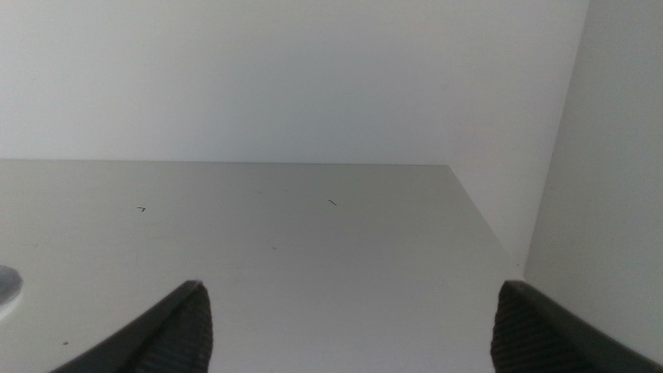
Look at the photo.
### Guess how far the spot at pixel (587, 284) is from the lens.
0.578 m, roughly.

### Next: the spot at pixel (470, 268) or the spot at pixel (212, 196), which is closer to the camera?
The spot at pixel (470, 268) is closer to the camera.

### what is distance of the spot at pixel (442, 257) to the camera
0.460 m.

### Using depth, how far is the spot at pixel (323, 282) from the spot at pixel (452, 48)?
Looks like 0.356 m.

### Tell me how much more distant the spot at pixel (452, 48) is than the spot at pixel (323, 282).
0.178 m more distance.

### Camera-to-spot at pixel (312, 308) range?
0.387 m from the camera.

